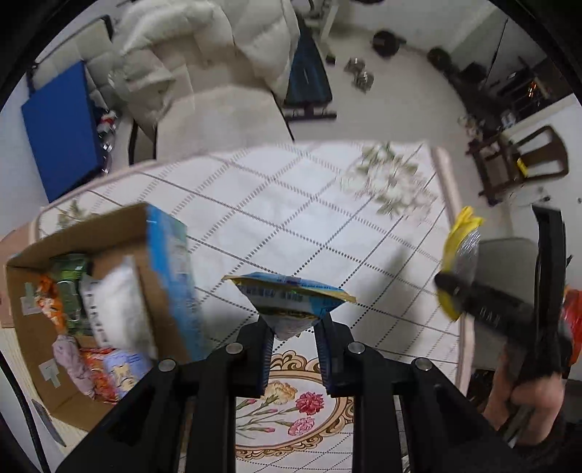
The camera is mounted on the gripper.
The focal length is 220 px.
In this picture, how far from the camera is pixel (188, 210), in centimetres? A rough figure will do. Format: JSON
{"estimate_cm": 26}
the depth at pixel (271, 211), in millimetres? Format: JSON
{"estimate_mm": 275}
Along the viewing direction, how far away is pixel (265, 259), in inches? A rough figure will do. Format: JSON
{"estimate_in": 11}
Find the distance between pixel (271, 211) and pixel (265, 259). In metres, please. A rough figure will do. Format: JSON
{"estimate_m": 0.06}
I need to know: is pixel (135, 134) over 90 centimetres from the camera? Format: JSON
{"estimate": false}
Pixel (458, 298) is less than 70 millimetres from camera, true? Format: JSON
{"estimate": false}
